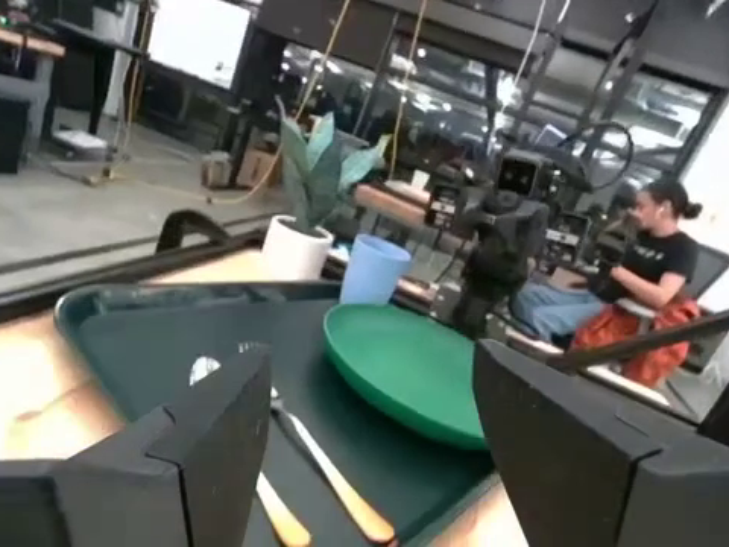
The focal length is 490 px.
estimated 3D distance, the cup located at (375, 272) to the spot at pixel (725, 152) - 4.58m.
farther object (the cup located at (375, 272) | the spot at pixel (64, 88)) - The spot at pixel (64, 88).
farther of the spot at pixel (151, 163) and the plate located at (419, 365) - The spot at pixel (151, 163).
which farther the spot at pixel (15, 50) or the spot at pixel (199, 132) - The spot at pixel (199, 132).
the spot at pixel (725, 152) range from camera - 4.11m.
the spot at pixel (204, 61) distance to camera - 4.67m.
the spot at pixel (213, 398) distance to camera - 0.07m.
